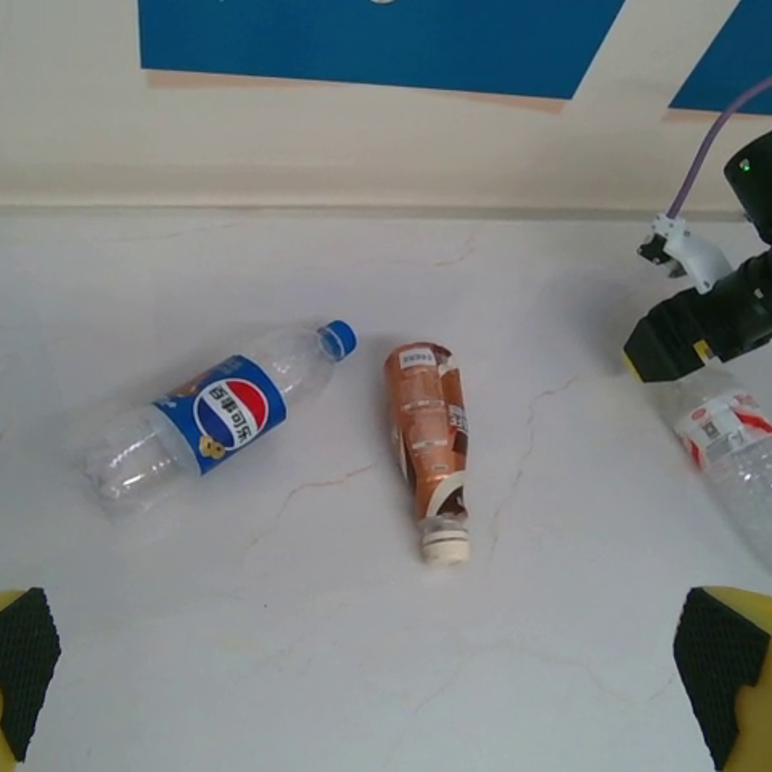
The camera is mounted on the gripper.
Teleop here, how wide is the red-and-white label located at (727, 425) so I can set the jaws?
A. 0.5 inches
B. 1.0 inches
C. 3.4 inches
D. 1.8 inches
D. 1.8 inches
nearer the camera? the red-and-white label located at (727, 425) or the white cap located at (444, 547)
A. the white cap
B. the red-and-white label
A. the white cap
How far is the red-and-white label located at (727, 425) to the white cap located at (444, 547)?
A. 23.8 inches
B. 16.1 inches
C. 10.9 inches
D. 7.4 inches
C. 10.9 inches
